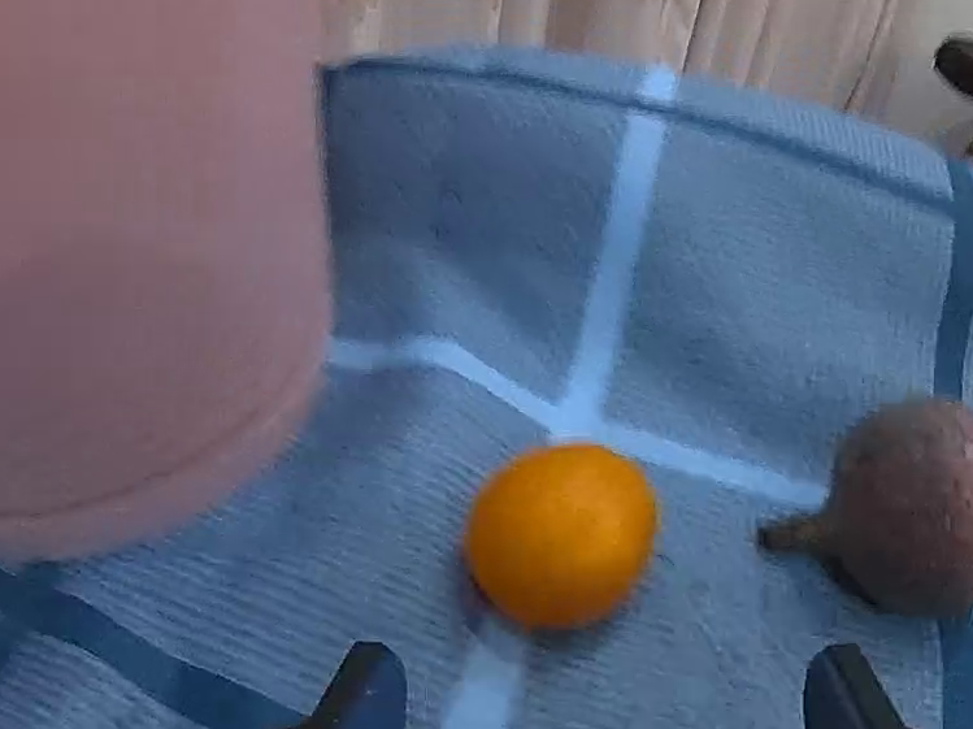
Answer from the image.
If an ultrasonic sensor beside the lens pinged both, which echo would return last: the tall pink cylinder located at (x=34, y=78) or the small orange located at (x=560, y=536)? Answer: the small orange
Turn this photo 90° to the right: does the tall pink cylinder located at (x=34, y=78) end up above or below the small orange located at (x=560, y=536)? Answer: above
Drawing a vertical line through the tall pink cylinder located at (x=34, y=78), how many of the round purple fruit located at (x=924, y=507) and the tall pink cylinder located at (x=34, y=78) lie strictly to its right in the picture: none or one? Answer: one
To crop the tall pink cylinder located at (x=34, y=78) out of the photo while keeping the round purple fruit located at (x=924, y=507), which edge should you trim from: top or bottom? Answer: top
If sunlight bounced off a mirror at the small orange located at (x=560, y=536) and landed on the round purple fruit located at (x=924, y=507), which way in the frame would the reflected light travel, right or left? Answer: right
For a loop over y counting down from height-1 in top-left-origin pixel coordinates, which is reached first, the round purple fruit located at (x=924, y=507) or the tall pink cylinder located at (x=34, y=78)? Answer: the round purple fruit
